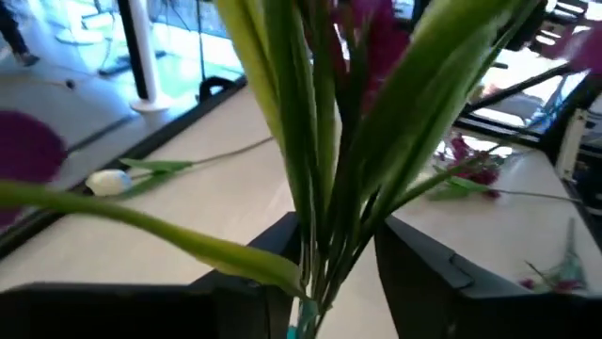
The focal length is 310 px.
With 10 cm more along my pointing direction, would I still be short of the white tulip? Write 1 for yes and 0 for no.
1

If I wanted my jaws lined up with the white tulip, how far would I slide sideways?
left 26 cm

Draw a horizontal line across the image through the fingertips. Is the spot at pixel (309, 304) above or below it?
below

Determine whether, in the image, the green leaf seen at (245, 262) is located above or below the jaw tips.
below

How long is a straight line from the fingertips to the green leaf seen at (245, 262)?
5 cm

